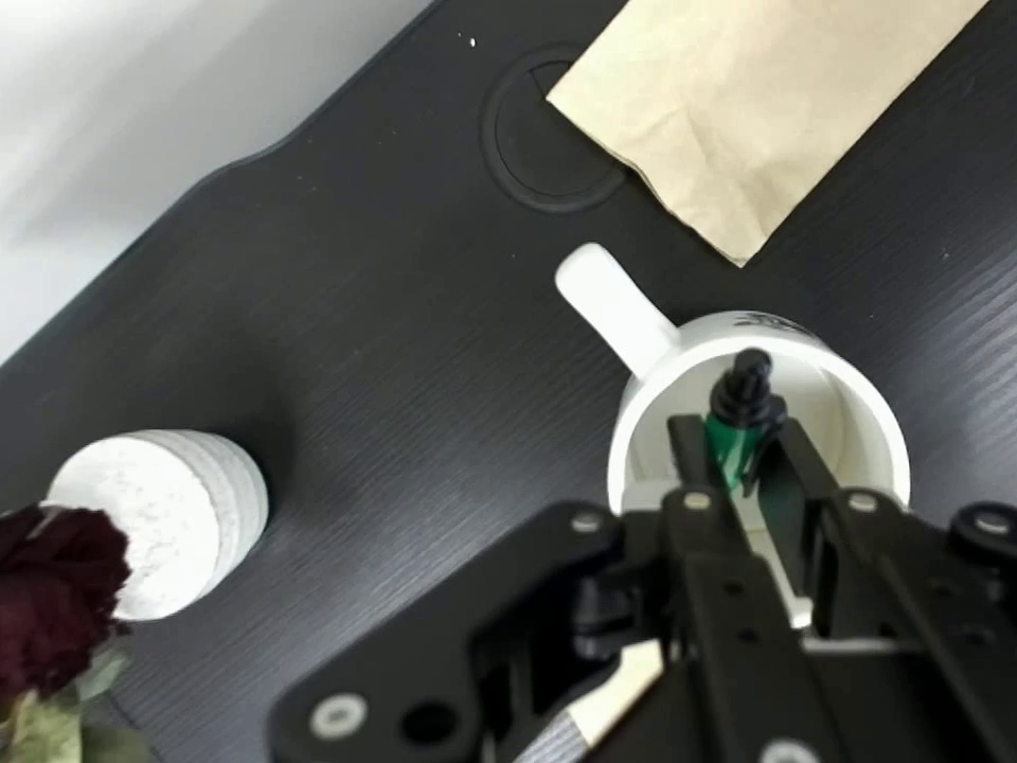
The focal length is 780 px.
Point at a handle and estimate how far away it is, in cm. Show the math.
Position in the image: (596, 287)
Edges: (593, 328), (637, 288)
Apparent size = √((637 - 593)² + (328 - 288)²) = 59 px
Physical size ≈ 1.9 cm
Distance from the camera = focal length × physical size / apparent size = 780 × 1.9 / 59 = 25.1 cm
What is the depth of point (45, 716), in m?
0.266
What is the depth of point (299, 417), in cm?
35.6
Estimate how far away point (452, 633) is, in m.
0.095
